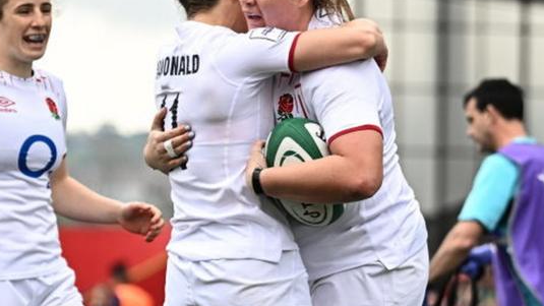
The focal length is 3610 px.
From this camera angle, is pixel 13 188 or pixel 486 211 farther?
pixel 486 211

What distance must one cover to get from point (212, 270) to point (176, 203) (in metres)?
0.50

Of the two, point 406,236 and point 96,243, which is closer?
point 406,236

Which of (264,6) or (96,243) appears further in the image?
(96,243)

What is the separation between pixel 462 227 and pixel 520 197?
0.50 m

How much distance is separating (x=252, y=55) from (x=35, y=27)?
9.57 feet

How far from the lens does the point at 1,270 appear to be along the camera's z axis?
42.0ft

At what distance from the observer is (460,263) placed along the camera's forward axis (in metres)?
15.5

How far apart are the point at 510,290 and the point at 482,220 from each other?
585mm

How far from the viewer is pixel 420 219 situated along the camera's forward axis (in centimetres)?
1123

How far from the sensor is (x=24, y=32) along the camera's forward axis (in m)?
13.1

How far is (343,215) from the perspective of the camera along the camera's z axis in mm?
10698

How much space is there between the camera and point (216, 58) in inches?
412

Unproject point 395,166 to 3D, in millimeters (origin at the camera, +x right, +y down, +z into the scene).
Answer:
(379, 41, 11107)

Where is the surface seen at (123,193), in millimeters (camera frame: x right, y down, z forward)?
(-3232, 886, 78463)

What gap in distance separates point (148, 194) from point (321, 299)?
68.3 meters

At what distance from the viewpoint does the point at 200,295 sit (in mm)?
10504

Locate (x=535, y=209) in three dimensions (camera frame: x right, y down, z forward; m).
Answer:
(1.16, 0.25, 15.95)

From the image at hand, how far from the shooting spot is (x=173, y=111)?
10.8m

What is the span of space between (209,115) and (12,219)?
8.09 ft

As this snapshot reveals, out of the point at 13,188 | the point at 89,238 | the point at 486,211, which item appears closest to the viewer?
the point at 13,188

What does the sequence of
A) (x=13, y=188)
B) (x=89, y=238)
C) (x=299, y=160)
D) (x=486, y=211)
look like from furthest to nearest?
(x=89, y=238)
(x=486, y=211)
(x=13, y=188)
(x=299, y=160)

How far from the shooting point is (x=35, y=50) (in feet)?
43.2
